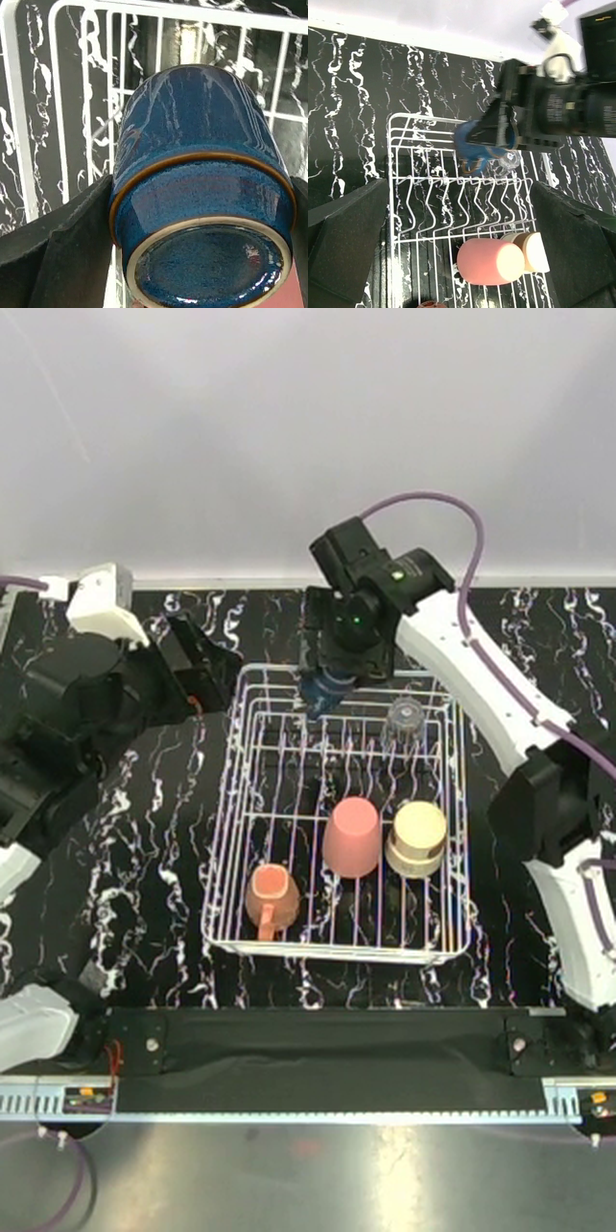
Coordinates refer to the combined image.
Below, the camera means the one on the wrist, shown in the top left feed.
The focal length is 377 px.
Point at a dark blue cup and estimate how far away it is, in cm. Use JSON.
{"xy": [199, 191], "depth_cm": 10.2}
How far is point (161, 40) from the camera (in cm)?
30.3
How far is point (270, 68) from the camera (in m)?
0.290
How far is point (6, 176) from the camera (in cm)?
40.4
